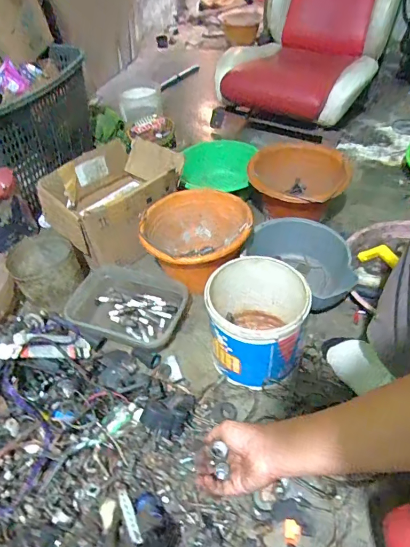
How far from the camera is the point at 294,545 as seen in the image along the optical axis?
1.938 feet

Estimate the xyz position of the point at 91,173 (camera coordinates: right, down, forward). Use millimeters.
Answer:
(-296, -259, 1031)

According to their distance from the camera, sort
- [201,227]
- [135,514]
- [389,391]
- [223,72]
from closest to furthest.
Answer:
[389,391], [135,514], [201,227], [223,72]

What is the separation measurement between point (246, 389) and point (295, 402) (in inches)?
3.67

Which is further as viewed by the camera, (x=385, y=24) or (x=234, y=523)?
(x=385, y=24)

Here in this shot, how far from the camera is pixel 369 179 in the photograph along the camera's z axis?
1153 mm

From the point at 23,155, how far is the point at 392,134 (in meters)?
1.192

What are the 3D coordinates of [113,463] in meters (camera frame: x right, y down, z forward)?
(-0.152, 0.316, 0.660)

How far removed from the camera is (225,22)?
220.3 centimetres

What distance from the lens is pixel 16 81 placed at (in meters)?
1.061

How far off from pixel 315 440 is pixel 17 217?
88.1 cm

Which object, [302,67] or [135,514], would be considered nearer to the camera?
[135,514]

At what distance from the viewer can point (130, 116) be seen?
54.28 inches

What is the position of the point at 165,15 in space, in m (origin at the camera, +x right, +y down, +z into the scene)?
(-0.226, -1.467, 2.250)

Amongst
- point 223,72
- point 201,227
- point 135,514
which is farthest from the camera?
point 223,72

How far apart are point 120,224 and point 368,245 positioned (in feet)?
1.999

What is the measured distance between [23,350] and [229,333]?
38.4cm

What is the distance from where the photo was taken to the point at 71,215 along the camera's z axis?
0.875 metres

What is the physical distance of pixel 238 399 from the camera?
75.7cm

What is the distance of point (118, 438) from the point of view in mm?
685

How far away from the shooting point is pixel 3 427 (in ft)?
2.260

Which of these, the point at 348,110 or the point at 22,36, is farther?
the point at 348,110

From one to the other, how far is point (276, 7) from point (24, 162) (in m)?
1.137
